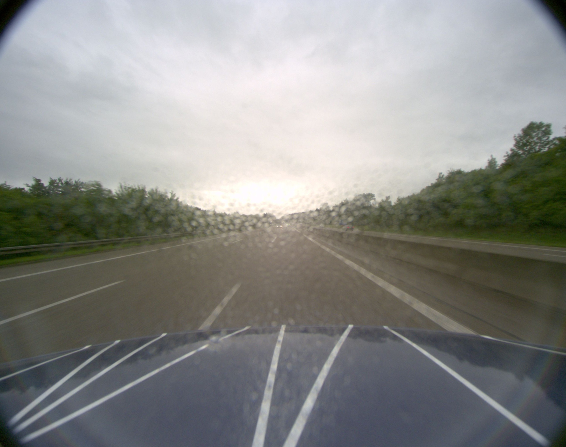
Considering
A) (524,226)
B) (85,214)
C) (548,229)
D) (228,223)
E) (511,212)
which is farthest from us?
(228,223)

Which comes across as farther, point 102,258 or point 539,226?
point 539,226

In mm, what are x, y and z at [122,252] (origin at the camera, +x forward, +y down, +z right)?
(13443, 1794, -10907)

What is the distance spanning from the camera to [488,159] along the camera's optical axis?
1845 inches

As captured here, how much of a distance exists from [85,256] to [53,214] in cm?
625

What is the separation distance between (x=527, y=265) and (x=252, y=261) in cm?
1124

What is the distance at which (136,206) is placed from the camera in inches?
924

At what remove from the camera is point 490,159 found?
46924mm

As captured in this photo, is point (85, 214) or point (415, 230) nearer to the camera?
point (85, 214)

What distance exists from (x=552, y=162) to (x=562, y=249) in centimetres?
2528

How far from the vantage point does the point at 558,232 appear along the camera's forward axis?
64.7 feet

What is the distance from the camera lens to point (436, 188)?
5221 cm

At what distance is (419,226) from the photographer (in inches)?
1651

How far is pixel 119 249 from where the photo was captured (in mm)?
14186

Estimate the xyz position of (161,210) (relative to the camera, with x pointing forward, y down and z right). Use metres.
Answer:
(25.89, -2.01, -15.95)

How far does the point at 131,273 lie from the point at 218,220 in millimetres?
45586

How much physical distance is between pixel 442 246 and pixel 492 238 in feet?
55.3

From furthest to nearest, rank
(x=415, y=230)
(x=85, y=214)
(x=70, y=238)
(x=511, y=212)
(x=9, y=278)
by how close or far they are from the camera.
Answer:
(x=415, y=230), (x=511, y=212), (x=85, y=214), (x=70, y=238), (x=9, y=278)

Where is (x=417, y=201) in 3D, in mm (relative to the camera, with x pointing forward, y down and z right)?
(42639, -5162, 28635)

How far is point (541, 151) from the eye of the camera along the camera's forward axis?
3697 centimetres

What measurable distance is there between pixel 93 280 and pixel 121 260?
14.5 ft

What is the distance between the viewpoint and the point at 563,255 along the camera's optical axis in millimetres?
11422

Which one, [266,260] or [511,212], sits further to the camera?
[511,212]
